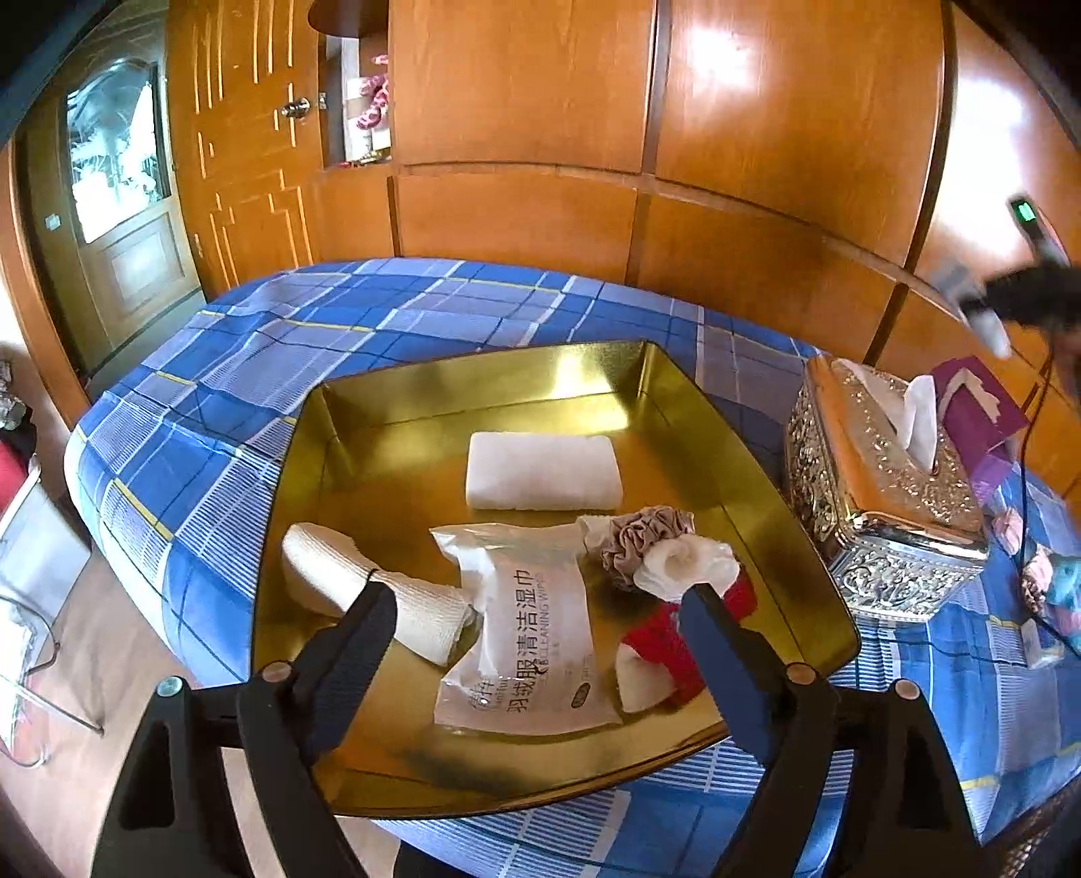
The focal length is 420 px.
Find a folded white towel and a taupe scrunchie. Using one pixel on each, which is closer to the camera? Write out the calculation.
Folded white towel: at (544, 471), depth ≈ 26.4 cm
Taupe scrunchie: at (642, 541), depth ≈ 19.9 cm
Compare the depths: 19.9 < 26.4
Answer: taupe scrunchie
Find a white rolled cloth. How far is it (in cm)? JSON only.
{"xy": [327, 565], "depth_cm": 18.0}
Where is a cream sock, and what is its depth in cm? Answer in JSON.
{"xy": [423, 614], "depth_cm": 16.6}
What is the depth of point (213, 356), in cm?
40.6
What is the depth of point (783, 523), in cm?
20.5
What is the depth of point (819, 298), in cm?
43.2
